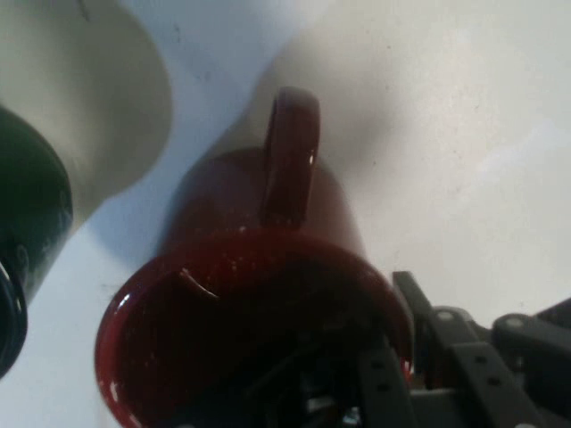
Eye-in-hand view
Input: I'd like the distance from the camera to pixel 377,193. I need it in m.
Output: The camera is 0.245 meters from pixel 377,193.
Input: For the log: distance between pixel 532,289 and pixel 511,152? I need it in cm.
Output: Somewhere around 7.8 centimeters.
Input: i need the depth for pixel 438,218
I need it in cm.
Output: I'd say 25.3 centimeters.
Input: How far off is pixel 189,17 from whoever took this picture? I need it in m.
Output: Somewhere near 0.205 meters.
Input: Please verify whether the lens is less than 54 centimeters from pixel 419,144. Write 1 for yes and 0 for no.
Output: 1
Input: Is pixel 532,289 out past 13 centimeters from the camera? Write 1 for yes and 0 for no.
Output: 1
